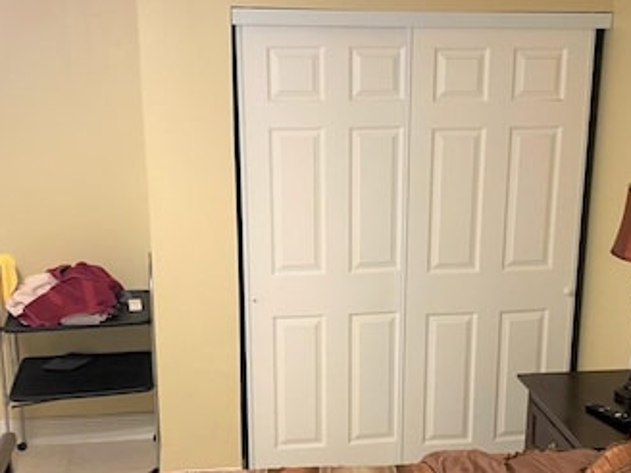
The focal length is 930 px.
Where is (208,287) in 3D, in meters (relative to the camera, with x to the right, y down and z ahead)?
(-0.42, 0.20, 3.71)

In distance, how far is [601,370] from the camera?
374 cm

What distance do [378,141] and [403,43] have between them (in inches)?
15.1

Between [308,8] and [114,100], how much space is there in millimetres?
1090

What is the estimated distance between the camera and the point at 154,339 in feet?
12.4

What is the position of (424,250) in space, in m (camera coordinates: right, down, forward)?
(0.45, 0.06, 3.81)

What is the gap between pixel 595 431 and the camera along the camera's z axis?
2956 mm

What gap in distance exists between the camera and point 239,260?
3.73 m

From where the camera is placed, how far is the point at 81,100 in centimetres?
413

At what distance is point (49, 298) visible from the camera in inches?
157

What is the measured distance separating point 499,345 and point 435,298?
366 mm

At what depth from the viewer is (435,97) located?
145 inches

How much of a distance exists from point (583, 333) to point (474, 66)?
124cm

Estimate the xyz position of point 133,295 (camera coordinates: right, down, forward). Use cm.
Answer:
(-82, 27, 428)

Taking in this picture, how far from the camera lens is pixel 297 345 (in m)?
3.83

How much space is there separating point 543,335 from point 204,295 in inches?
57.3

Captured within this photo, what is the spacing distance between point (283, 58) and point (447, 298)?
1185mm

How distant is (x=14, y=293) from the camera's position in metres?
4.14
